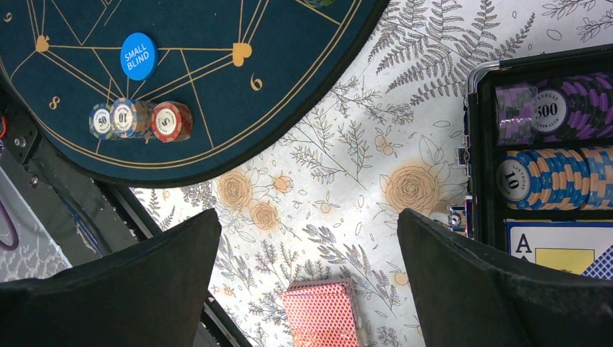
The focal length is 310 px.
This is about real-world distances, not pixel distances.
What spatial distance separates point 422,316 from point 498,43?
20.8 centimetres

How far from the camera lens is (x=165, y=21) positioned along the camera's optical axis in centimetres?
32.4

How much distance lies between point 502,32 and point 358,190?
16.0 cm

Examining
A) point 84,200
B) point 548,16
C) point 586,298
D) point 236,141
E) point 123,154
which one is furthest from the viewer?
point 84,200

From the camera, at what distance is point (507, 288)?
0.218 feet

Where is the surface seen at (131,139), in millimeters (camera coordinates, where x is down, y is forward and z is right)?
(-43, 356, -205)

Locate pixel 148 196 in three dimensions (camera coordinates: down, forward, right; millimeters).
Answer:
(22, 363, -188)

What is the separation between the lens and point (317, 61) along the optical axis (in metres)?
0.271

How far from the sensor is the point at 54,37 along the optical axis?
0.383 meters

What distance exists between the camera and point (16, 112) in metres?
0.422

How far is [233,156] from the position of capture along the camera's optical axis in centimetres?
31.1

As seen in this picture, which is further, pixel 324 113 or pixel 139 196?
pixel 139 196

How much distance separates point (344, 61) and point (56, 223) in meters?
0.438

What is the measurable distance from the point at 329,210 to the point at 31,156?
43.3 cm

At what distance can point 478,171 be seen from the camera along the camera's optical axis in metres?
0.204

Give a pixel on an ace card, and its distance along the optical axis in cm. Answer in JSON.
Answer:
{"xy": [560, 254], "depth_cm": 20.2}

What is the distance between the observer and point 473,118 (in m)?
0.204

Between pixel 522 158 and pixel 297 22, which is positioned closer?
pixel 522 158

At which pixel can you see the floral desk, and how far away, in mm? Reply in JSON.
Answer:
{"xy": [324, 181], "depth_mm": 284}
